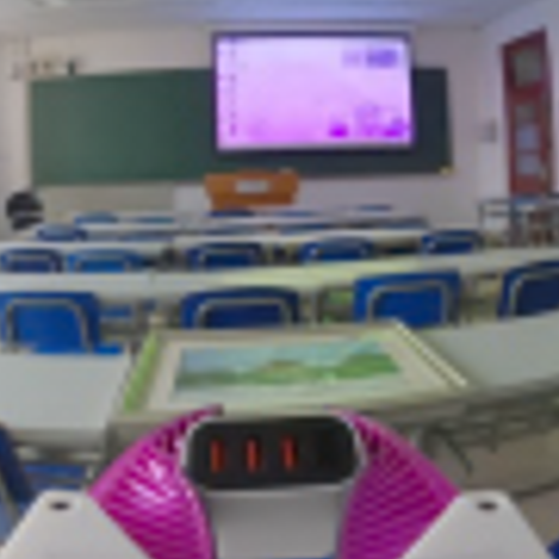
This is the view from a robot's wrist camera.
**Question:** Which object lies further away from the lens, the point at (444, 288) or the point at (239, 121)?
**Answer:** point at (239, 121)

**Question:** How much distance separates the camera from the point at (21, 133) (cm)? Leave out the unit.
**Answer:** 626

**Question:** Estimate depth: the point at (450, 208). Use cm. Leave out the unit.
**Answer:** 699

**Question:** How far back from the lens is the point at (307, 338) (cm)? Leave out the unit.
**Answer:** 126

